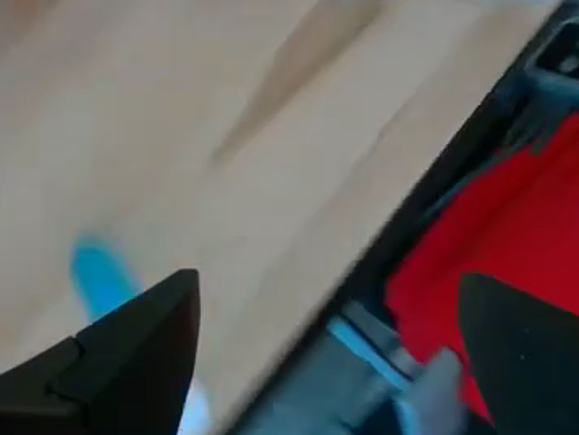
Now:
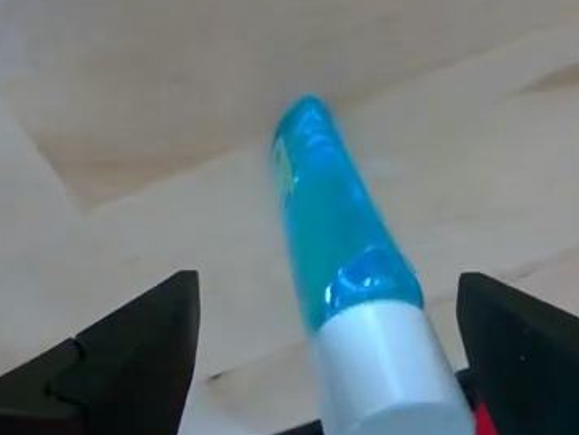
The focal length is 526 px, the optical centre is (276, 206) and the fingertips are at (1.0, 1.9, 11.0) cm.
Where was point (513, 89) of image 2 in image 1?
[209, 157]
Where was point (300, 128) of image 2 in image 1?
[84, 267]
